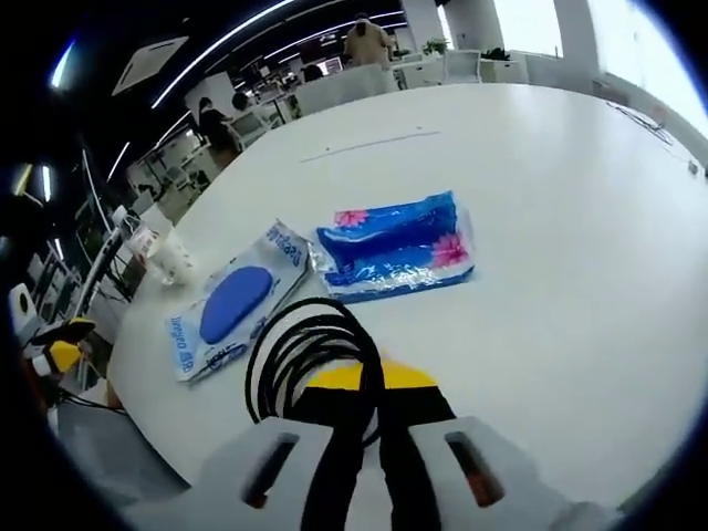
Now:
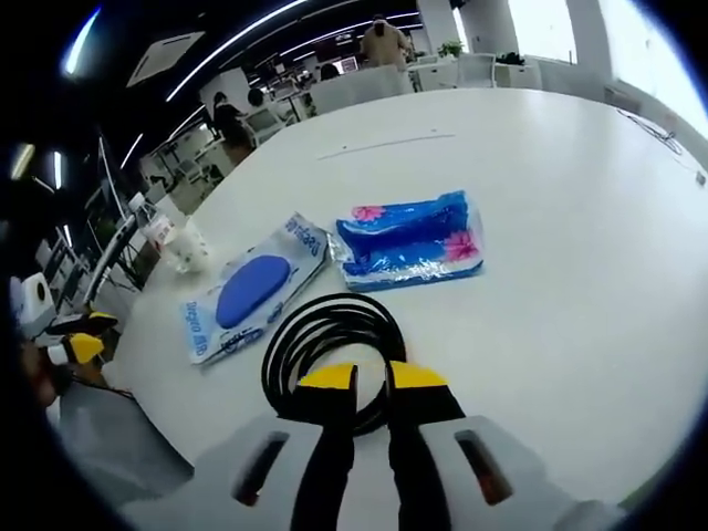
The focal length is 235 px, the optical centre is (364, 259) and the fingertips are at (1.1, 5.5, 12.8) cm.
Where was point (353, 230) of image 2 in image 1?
[335, 238]
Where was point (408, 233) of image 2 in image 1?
[393, 239]
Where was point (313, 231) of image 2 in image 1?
[294, 240]
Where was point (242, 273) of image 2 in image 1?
[225, 286]
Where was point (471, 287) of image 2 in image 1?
[461, 292]
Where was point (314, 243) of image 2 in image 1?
[295, 253]
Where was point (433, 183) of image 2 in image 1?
[418, 182]
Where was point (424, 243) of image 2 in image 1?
[410, 249]
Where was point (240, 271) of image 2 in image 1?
[223, 284]
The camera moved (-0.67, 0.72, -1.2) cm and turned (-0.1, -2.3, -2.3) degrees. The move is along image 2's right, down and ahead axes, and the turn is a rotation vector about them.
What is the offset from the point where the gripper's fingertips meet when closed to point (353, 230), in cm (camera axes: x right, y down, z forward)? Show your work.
Same point in image 1: (335, 238)
Lens distortion: small
With the camera's turn undone = (335, 238) rotated by (0.1, 2.3, 2.3) degrees = (345, 237)
Parallax in x = 345 - 353 = -8 px, too small to triangulate
Depth by eye ~ 21.8 cm
Right of the camera = (x - centre x) * depth / focal length = (353 - 364) * 21.8 / 235 = -1.0 cm
Down from the camera = (y - centre y) * depth / focal length = (230 - 259) * 21.8 / 235 = -2.7 cm
From the fingertips = (right, down, depth) - fingertips = (-1.0, -2.7, 21.8) - (1.1, 5.5, 12.8) = (-2.1, -8.2, 9.0) cm
Would closing now pinch that exact spot? no
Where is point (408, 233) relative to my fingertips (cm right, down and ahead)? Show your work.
Same point in image 1: (393, 239)
Lens distortion: small
With the camera's turn undone = (393, 239) rotated by (0.1, 2.3, 2.3) degrees = (403, 240)
Parallax in y = 240 - 233 = 7 px, too small to triangulate
Depth by eye ~ 20.9 cm
Right of the camera = (x - centre x) * depth / focal length = (408 - 364) * 20.9 / 235 = 3.9 cm
Down from the camera = (y - centre y) * depth / focal length = (233 - 259) * 20.9 / 235 = -2.3 cm
From the fingertips = (right, down, depth) - fingertips = (3.9, -2.3, 20.9) - (1.1, 5.5, 12.8) = (2.8, -7.8, 8.1) cm
Would closing now pinch that exact spot? no
